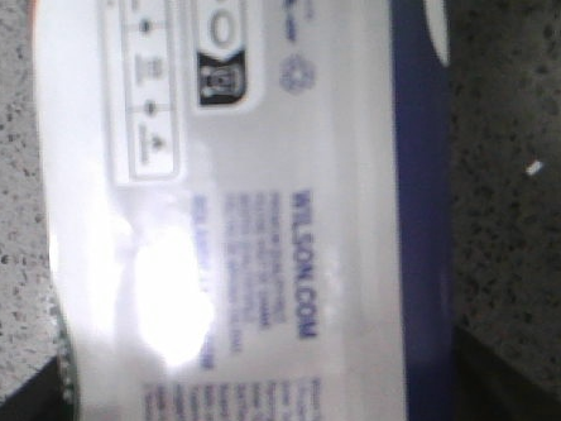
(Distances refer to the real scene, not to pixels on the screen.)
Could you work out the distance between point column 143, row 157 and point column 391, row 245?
0.031 metres
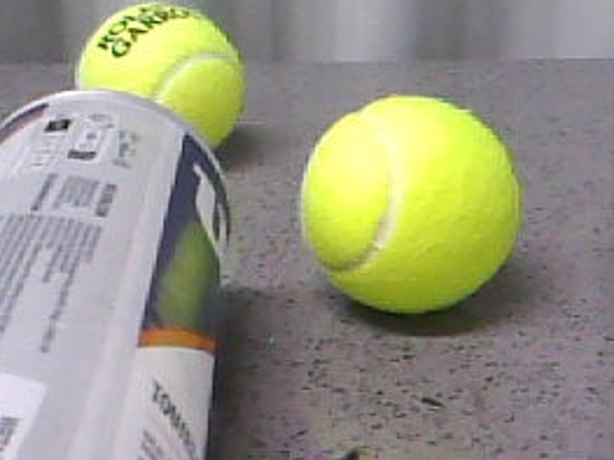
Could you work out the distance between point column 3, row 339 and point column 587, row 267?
0.245 metres
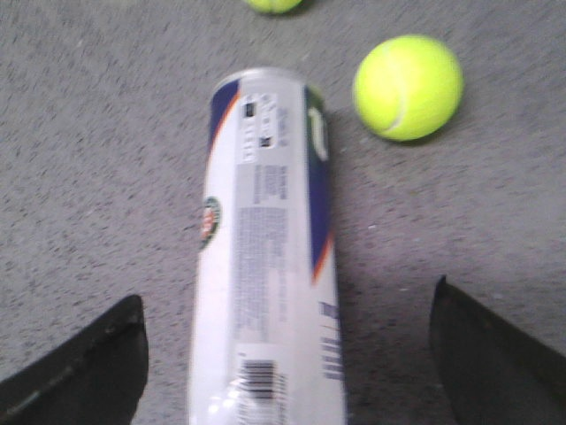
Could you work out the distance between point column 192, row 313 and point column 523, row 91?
0.280 metres
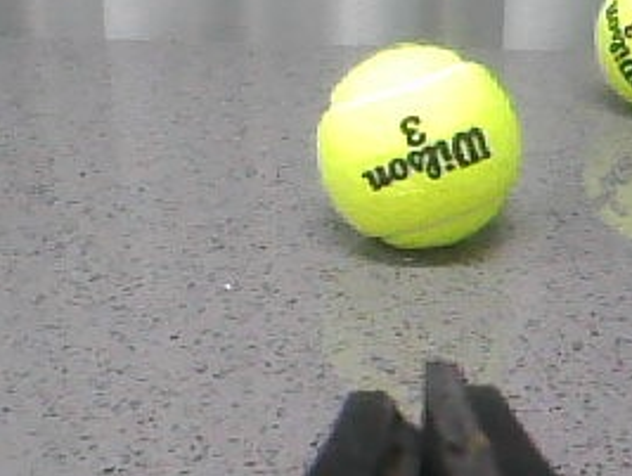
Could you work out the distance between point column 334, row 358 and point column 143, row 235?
0.120 metres
